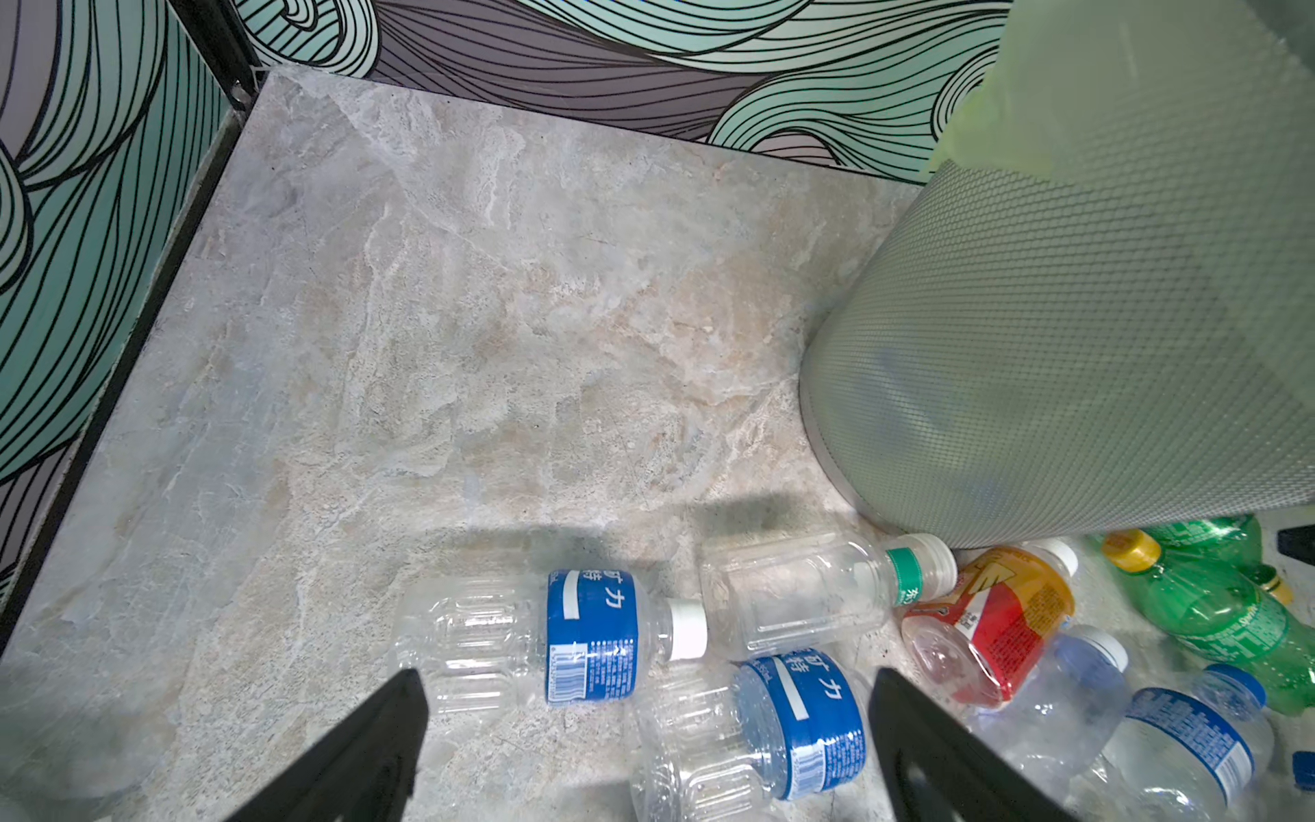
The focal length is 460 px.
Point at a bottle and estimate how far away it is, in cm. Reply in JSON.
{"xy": [979, 635], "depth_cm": 27.5}
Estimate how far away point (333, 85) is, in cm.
39.8
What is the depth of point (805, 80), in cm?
44.5
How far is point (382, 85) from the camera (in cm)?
41.0
